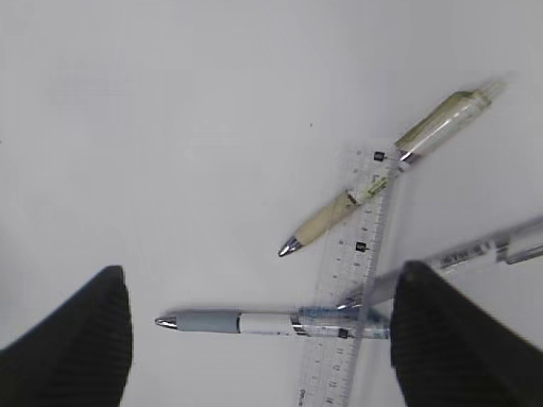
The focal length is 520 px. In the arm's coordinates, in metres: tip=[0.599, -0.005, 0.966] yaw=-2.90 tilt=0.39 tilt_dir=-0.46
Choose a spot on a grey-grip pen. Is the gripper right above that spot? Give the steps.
Grey-grip pen: at (261, 322)
Spot straight below the gripper: (348, 162)
Offset right in the image ~ -0.047 m
Offset up in the image ~ -0.095 m
Image right, in the arm's axes = (cos(yaw), sin(yaw)) = (cos(-2.90), sin(-2.90)) = (-0.971, -0.239)
Image up, in the arm's axes = (-sin(yaw), cos(yaw)) = (0.239, -0.971)
Move = offset right * image right + offset up * image up = -0.047 * (-0.971, -0.239) + (-0.095) * (0.239, -0.971) = (0.023, 0.103) m
Goal = tip + move = (0.599, -0.005) + (0.023, 0.103) = (0.622, 0.098) m
Length of the move = sqrt(0.023**2 + 0.103**2) = 0.106 m
Lined up (within 0.02 m)? 0.106 >= 0.02, so no
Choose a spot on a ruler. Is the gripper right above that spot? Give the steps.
Ruler: at (352, 297)
Spot straight below the gripper: (348, 162)
Offset right in the image ~ 0.006 m
Offset up in the image ~ -0.072 m
Image right, in the arm's axes = (cos(yaw), sin(yaw)) = (cos(-2.90), sin(-2.90)) = (-0.971, -0.239)
Image up, in the arm's axes = (-sin(yaw), cos(yaw)) = (0.239, -0.971)
Move = offset right * image right + offset up * image up = 0.006 * (-0.971, -0.239) + (-0.072) * (0.239, -0.971) = (-0.023, 0.068) m
Goal = tip + move = (0.599, -0.005) + (-0.023, 0.068) = (0.576, 0.063) m
Length of the move = sqrt((-0.023)**2 + 0.068**2) = 0.072 m
Lined up (within 0.02 m)? 0.072 >= 0.02, so no
